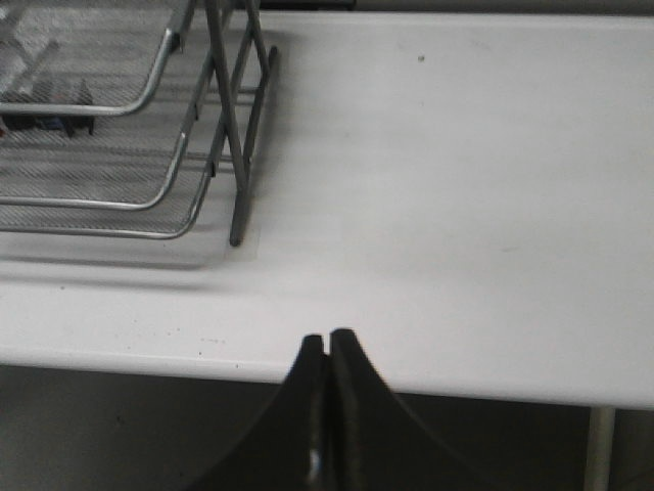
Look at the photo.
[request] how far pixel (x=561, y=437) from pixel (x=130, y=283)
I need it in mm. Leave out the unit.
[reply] 977
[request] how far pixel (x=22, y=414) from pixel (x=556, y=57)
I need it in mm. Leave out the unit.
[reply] 1276
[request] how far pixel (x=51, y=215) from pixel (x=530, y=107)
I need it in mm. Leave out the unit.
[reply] 484
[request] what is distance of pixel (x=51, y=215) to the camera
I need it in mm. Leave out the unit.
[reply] 436
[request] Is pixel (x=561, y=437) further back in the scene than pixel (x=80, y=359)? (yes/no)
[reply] Yes
